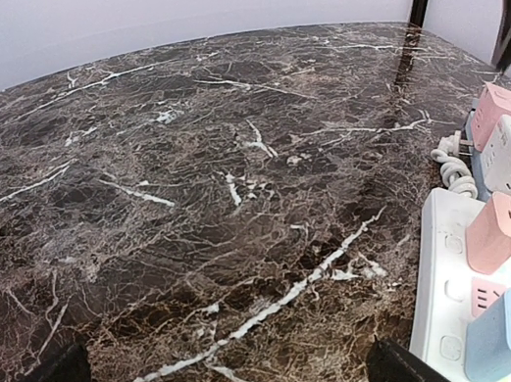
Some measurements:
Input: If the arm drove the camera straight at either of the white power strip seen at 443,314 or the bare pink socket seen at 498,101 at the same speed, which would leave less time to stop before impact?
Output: The white power strip
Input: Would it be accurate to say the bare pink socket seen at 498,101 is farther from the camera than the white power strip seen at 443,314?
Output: Yes
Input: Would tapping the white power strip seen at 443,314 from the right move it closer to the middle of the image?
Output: Yes
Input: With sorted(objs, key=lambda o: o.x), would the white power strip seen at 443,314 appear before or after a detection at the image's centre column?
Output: After
